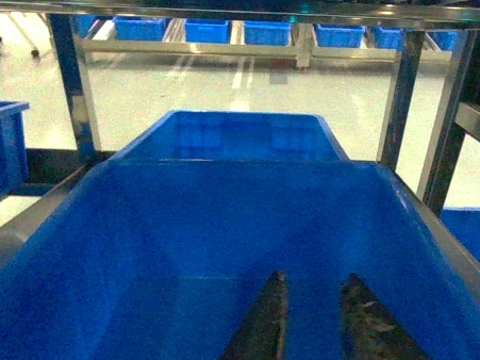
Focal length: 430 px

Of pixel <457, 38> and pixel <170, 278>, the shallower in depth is pixel <170, 278>.
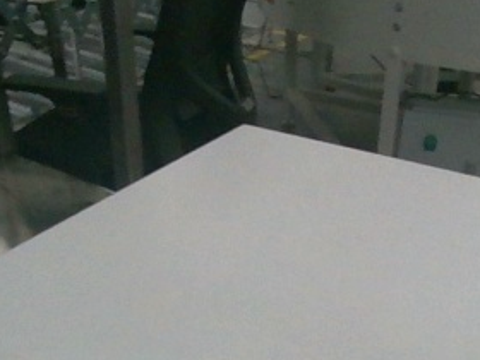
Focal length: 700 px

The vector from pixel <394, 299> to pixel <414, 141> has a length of 1343 millimeters.
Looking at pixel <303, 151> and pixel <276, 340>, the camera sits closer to pixel <276, 340>.
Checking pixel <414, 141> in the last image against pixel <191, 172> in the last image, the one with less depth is pixel <191, 172> in the last image.
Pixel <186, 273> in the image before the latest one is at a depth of 563 millimeters.
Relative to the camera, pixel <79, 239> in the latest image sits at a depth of 662 millimeters.
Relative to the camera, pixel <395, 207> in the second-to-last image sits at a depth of 408 millimeters.
